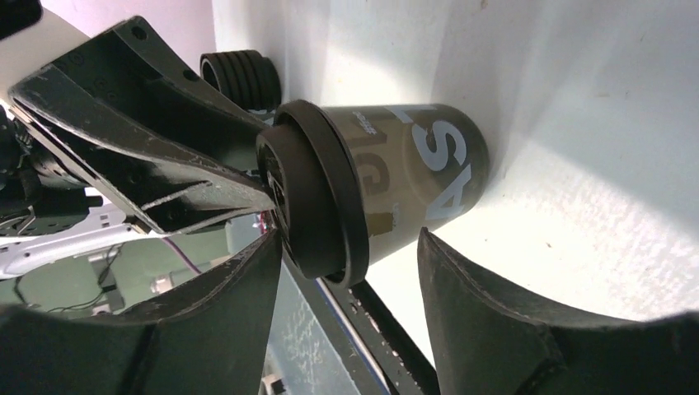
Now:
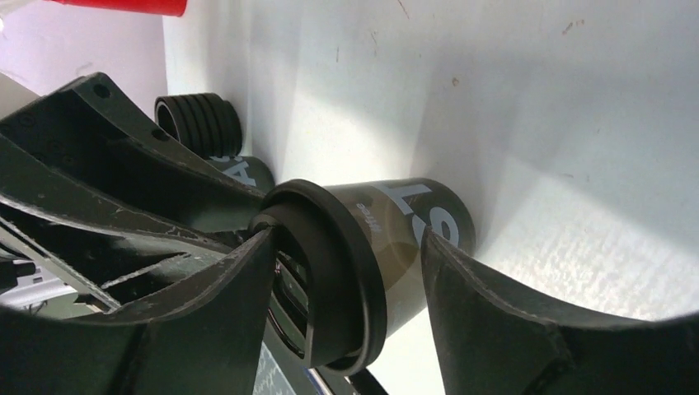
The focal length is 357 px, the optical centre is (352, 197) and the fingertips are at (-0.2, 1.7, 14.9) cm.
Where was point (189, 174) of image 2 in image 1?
[215, 111]
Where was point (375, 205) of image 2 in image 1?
[372, 118]
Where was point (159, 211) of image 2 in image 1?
[188, 144]
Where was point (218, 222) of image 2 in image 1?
[243, 159]
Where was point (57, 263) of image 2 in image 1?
[105, 184]
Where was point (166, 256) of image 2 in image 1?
[192, 183]
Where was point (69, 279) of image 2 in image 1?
[115, 199]
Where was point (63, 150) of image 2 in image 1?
[107, 87]
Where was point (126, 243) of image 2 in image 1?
[160, 171]
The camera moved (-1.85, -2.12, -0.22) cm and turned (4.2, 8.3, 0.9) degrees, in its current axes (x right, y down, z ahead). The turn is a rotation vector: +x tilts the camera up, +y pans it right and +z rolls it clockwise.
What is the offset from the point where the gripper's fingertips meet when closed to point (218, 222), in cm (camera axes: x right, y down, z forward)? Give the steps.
Match in image 1: (243, 159)
Lens distortion: small
Corrected for the turn = (243, 159) rotated by (-4.2, -8.3, -0.9) degrees = (184, 186)
Parallax in y = 186 − 222 = -36 px
Pixels from centre = 186 − 197 = -11 px
Depth = (focal length × move down − pixels from centre × move ahead) / parallax = (357 × (-2.12) − (-11) × (-0.22)) / (-36) = (-756.84 − 2.42) / (-36) = -759.26 / (-36) = 21.1 cm
Right of the camera = (x − centre x) × depth / focal length = (218 − 352) × 21.1 / 357 = -7.9 cm
Down from the camera = (y − centre y) × depth / focal length = (222 − 197) × 21.1 / 357 = 1.5 cm
Offset = (right, down, depth) − fingertips = (-7.9, 1.5, 21.1) − (-0.2, 1.7, 14.9) = (-7.7, -0.2, 6.2) cm
Between the fingers? no
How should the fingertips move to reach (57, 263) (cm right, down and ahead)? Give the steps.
Match in image 1: (105, 184)
Lens distortion: small
Corrected for the turn = (105, 184) rotated by (-4.2, -8.3, -0.9) degrees = (19, 215)
Parallax in y = 215 − 263 = -48 px
Pixels from centre = 215 − 197 = 18 px
Depth = (focal length × move down − pixels from centre × move ahead) / parallax = (357 × (-2.12) − 18 × (-0.22)) / (-48) = (-756.84 − (-3.96)) / (-48) = -752.88 / (-48) = 15.7 cm
Right of the camera ≈ -13.2 cm
Down from the camera ≈ 2.9 cm
Offset = (right, down, depth) − fingertips = (-13.2, 2.9, 15.7) − (-0.2, 1.7, 14.9) = (-13.0, 1.2, 0.8) cm
Between the fingers? no
